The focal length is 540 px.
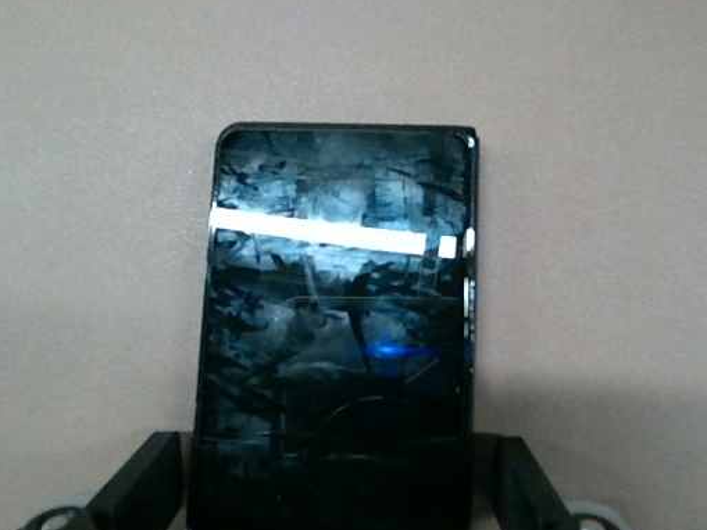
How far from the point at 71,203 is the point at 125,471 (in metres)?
0.082

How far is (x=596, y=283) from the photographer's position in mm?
149

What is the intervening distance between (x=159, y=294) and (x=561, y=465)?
0.407 ft

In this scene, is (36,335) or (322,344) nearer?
(322,344)

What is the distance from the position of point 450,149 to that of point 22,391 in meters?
0.142

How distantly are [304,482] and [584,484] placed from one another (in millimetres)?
76

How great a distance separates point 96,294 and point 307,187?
7.2cm

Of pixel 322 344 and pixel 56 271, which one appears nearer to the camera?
pixel 322 344

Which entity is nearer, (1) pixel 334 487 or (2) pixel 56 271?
(1) pixel 334 487

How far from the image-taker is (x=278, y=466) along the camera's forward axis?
0.139m

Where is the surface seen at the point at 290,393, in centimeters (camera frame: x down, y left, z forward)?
(3.3, 1.6, 14.1)

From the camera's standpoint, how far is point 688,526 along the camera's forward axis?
0.464 ft

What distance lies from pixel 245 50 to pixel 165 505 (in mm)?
131

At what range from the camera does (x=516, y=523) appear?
0.127 m

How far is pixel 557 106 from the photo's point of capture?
0.154 m

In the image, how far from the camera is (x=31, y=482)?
0.159m

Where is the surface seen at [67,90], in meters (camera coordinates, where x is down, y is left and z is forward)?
(-0.054, 0.088, 0.168)

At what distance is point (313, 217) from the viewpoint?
0.145 meters

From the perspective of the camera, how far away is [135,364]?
0.159 meters

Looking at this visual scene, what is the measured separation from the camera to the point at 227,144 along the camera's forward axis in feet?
0.491

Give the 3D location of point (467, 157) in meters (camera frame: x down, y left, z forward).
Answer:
(-0.029, -0.031, 0.143)
